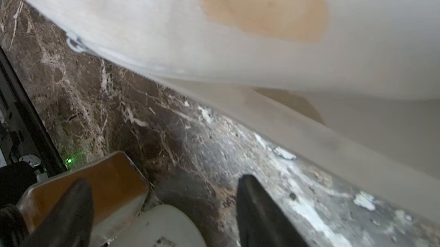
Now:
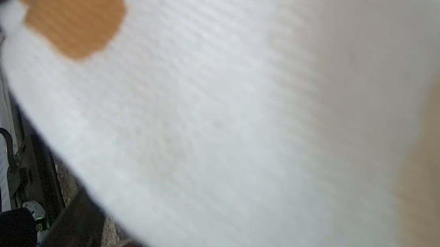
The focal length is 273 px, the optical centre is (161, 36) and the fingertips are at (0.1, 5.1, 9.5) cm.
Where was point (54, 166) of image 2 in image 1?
[41, 122]
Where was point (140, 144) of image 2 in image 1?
out of view
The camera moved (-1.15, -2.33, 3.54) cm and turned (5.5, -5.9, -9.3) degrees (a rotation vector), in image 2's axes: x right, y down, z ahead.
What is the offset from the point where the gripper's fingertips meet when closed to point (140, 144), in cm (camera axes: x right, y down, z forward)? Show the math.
Same point in image 1: out of view, so can't triangulate
Estimated depth ≈ 4.2 cm
Right of the camera ≈ -0.3 cm
Down from the camera ≈ 1.5 cm
Offset = (right, down, depth) − fingertips = (-0.3, 1.5, 4.2) − (0.1, 5.1, 9.5) = (-0.4, -3.6, -5.3) cm
If I closed now, would that point be between the fingertips? no
